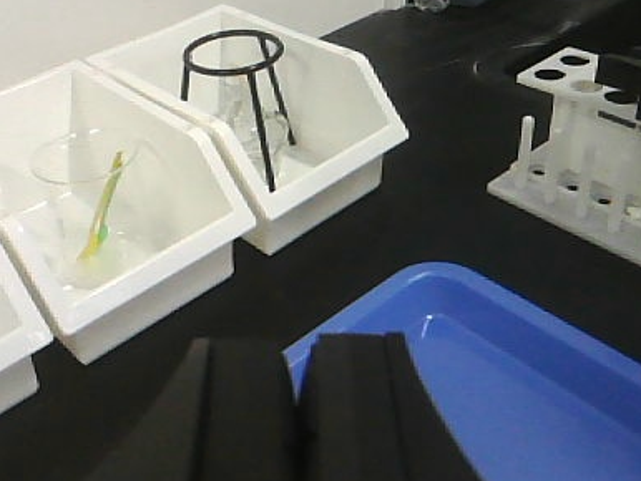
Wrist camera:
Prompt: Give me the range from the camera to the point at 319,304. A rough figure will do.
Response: 59 cm.

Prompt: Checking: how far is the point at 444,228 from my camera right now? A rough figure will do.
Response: 65 cm.

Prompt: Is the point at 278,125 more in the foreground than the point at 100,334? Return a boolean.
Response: False

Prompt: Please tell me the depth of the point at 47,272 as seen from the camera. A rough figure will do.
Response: 50 cm.

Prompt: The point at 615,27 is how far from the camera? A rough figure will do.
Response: 98 cm.

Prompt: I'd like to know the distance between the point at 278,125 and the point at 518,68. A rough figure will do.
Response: 31 cm.

